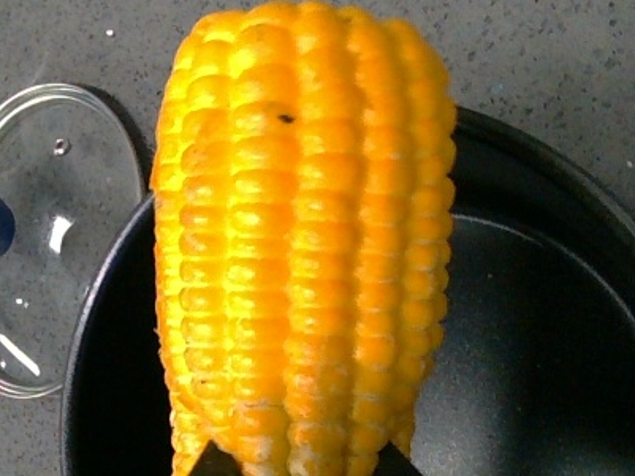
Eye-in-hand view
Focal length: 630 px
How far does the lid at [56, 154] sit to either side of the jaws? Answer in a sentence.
To be in line with the lid at [56, 154], the fingertips should slide 9.5 centimeters to the left.
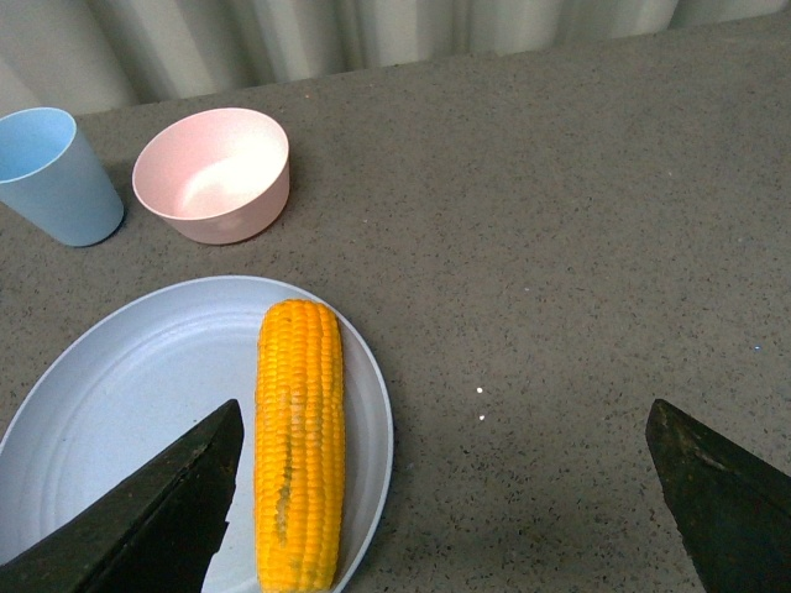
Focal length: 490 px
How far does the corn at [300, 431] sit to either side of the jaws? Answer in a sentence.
To be in line with the corn at [300, 431], the fingertips should slide 5.6 centimeters to the left.
